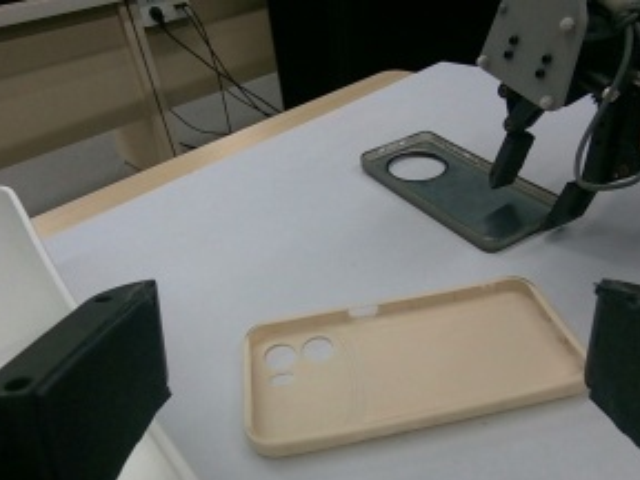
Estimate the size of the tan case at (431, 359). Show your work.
Physical size: about 17.2 cm
Endpoints: (245, 395), (571, 333)
Apparent size = sqrt((571 - 245)^2 + (395 - 333)^2) = 332 px
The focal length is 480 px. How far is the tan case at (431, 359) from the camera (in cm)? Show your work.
Depth = focal length * physical size / apparent size = 480 * 17.2 / 332 = 24.9 cm
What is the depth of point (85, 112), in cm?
152.5
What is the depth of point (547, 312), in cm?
26.7
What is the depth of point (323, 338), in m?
0.274
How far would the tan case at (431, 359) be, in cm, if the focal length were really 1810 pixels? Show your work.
Depth = focal length * physical size / apparent size = 1810 * 17.2 / 332 = 93.8 cm
